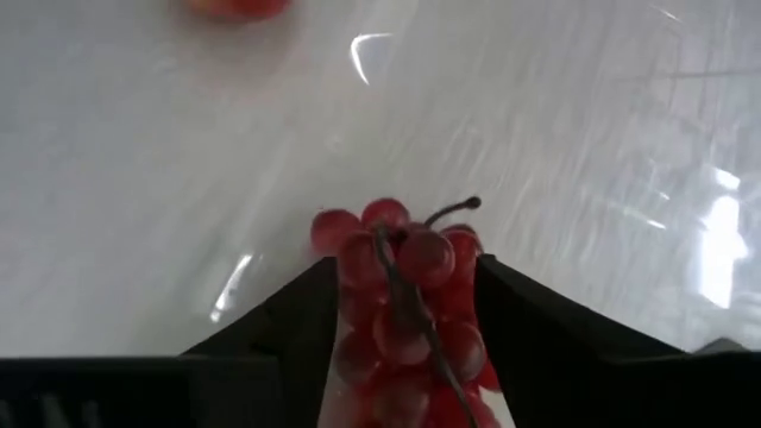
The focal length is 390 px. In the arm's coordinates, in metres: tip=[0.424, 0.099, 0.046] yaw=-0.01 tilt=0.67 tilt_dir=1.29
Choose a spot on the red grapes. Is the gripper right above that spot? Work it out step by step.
Red grapes: at (404, 314)
Where the gripper would land: (415, 278)
Error right in the picture ≈ -0.003 m
Error up in the picture ≈ -0.009 m
Picture right, in the arm's axes = (cos(yaw), sin(yaw)) = (cos(-0.01), sin(-0.01)) = (1.000, -0.010)
Picture up, in the arm's axes = (-sin(yaw), cos(yaw)) = (0.010, 1.000)
Move = error right × picture right + error up × picture up = -0.003 × (1.000, -0.010) + (-0.009) × (0.010, 1.000) = (-0.003, -0.009) m
Goal = tip + move = (0.424, 0.099) + (-0.003, -0.009) = (0.421, 0.090) m
Distance to move = √((-0.003)² + (-0.009)²) = 0.009 m
Lined up (within 0.02 m)? 0.009 < 0.02, so yes
